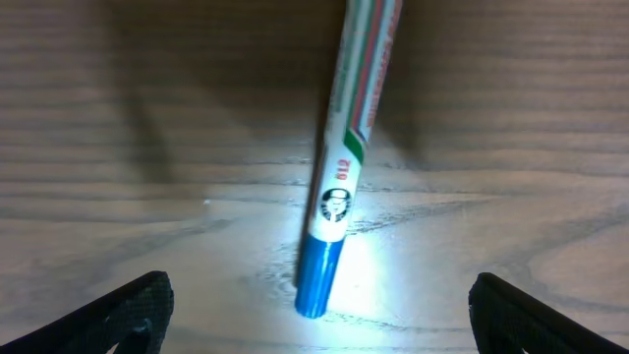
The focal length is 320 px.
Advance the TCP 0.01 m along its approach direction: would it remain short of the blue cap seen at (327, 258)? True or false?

true

